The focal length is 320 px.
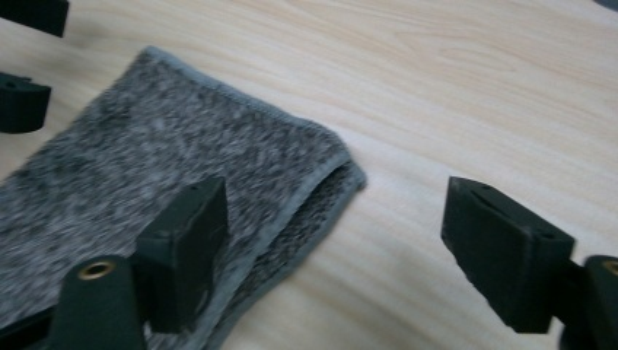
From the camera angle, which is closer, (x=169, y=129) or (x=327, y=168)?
(x=327, y=168)

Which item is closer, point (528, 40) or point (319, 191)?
point (319, 191)

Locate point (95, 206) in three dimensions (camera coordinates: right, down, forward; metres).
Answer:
(-0.099, 0.015, 0.146)

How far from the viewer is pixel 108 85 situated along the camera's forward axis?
18.6 cm

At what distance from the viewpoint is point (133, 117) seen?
160 millimetres

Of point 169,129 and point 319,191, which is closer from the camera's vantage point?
point 319,191

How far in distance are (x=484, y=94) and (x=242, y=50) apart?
5.21 inches

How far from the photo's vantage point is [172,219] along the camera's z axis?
70mm

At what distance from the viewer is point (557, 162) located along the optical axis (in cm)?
13.3

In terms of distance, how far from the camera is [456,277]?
0.388 ft

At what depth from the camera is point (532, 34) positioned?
0.543ft

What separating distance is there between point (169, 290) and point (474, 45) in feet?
0.590

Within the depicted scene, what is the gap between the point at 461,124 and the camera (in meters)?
0.147

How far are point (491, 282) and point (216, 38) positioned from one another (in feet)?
0.618

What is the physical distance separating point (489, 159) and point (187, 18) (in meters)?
0.195

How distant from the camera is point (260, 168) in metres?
0.140

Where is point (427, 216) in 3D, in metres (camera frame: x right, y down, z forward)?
(0.049, 0.017, 0.130)

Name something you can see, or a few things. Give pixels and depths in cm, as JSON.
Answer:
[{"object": "towel", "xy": [146, 168], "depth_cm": 15.0}]
